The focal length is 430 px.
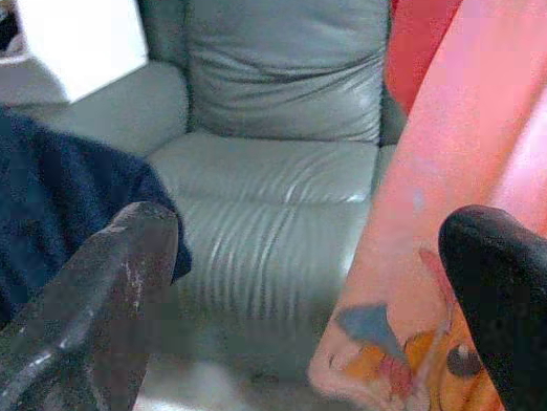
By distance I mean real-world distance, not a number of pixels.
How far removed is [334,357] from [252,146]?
584 millimetres

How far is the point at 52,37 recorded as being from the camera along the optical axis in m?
0.823

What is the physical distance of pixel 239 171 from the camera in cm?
89.2

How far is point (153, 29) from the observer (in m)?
1.091

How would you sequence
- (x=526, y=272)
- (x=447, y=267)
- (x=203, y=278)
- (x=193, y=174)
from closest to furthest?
(x=526, y=272), (x=447, y=267), (x=203, y=278), (x=193, y=174)

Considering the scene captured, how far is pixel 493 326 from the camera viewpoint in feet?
0.264

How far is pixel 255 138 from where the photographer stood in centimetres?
101.2

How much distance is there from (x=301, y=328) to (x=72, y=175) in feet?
1.353

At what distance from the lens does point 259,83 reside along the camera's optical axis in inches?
38.64

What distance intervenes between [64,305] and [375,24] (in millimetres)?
1023

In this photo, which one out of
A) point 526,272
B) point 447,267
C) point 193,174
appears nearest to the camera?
point 526,272

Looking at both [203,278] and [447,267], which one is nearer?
[447,267]

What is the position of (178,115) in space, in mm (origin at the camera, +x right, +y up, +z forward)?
(-235, 223, 1059)

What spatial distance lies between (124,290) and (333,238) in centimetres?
62.7

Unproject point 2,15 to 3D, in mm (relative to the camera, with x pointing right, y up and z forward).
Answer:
(-496, 349, 781)

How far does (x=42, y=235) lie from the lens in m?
0.422

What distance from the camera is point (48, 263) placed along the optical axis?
0.439 metres

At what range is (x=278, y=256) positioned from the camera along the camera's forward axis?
26.20 inches

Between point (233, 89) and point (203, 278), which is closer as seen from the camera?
point (203, 278)

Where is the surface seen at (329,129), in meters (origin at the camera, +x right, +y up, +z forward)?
(0.131, 0.177, 0.985)

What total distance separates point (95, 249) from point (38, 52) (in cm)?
88.5

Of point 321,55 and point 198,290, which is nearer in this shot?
point 198,290

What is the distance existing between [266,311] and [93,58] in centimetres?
66.6
